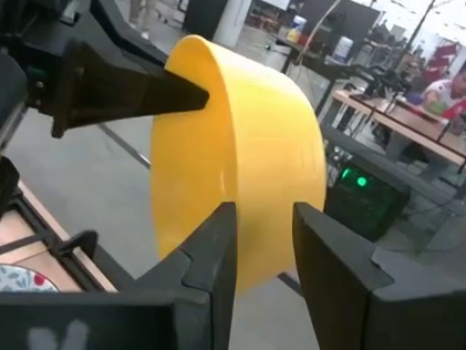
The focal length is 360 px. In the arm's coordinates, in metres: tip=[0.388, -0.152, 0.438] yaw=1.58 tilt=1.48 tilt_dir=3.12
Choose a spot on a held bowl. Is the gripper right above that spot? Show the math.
Held bowl: pixel (246, 173)
Spot straight below the gripper: (250, 240)
Gap right in the image ≈ -0.009 m
Gap up in the image ≈ 0.011 m
Image right, in the arm's axes = (cos(yaw), sin(yaw)) = (cos(1.58), sin(1.58)) = (-0.009, 1.000)
Image up, in the arm's axes = (-sin(yaw), cos(yaw)) = (-1.000, -0.009)
Move = gap right * image right + gap up * image up = -0.009 * (-0.009, 1.000) + 0.011 * (-1.000, -0.009) = (-0.011, -0.009) m
Goal = tip + move = (0.388, -0.152) + (-0.011, -0.009) = (0.377, -0.161) m
Length of the move = sqrt((-0.011)^2 + (-0.009)^2) = 0.014 m
Lined up (within 0.02 m)? 0.014 < 0.02, so yes
